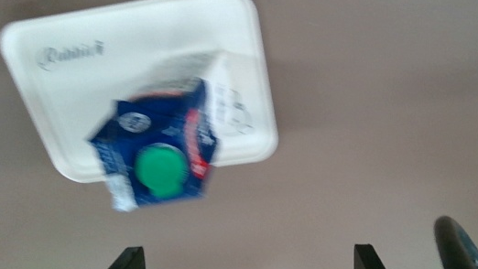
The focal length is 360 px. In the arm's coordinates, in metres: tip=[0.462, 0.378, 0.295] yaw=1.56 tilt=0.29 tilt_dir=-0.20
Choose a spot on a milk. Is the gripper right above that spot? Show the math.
Milk: pixel (156, 154)
Spot straight below the gripper: (275, 76)
Gap right in the picture ~ -0.074 m
Gap up in the picture ~ 0.002 m
Picture right, in the arm's axes = (cos(yaw), sin(yaw)) = (cos(1.56), sin(1.56)) = (0.011, 1.000)
Picture up, in the arm's axes = (-sin(yaw), cos(yaw)) = (-1.000, 0.011)
Move = gap right * picture right + gap up * picture up = -0.074 * (0.011, 1.000) + 0.002 * (-1.000, 0.011) = (-0.003, -0.074) m
Goal = tip + move = (0.462, 0.378) + (-0.003, -0.074) = (0.459, 0.304) m
Distance to move = sqrt((-0.003)**2 + (-0.074)**2) = 0.074 m
Lined up (within 0.02 m)? 0.074 >= 0.02, so no
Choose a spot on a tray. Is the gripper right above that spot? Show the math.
Tray: pixel (143, 56)
Spot straight below the gripper: (275, 76)
Gap right in the picture ~ -0.157 m
Gap up in the picture ~ 0.027 m
Picture right, in the arm's axes = (cos(yaw), sin(yaw)) = (cos(1.56), sin(1.56)) = (0.011, 1.000)
Picture up, in the arm's axes = (-sin(yaw), cos(yaw)) = (-1.000, 0.011)
Move = gap right * picture right + gap up * picture up = -0.157 * (0.011, 1.000) + 0.027 * (-1.000, 0.011) = (-0.029, -0.157) m
Goal = tip + move = (0.462, 0.378) + (-0.029, -0.157) = (0.433, 0.221) m
Distance to move = sqrt((-0.029)**2 + (-0.157)**2) = 0.160 m
Lined up (within 0.02 m)? 0.160 >= 0.02, so no
